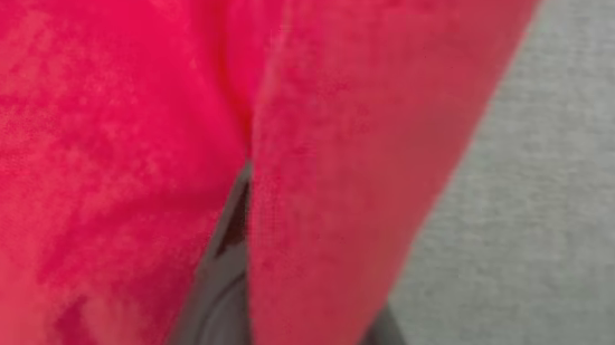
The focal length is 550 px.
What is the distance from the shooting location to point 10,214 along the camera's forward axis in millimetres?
122

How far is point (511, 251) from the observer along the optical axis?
0.155 m

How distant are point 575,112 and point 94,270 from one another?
0.431 ft

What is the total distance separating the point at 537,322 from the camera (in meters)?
0.158

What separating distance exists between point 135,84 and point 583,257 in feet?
0.423

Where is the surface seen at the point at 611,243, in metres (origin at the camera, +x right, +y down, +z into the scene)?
(0.084, 0.020, 0.157)

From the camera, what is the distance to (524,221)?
6.10 inches

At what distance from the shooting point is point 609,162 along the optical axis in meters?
0.155

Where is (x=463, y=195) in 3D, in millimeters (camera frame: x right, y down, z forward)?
(43, 6, 153)

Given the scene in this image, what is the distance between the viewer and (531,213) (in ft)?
0.508

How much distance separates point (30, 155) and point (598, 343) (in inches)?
6.27

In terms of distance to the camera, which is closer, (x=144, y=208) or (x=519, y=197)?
(x=144, y=208)

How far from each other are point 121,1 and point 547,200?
0.123 m

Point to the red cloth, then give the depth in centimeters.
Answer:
(36, 83), 12.7 centimeters

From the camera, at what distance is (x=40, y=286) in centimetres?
12.0

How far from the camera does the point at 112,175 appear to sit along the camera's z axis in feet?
0.410

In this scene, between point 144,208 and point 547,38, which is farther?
point 547,38
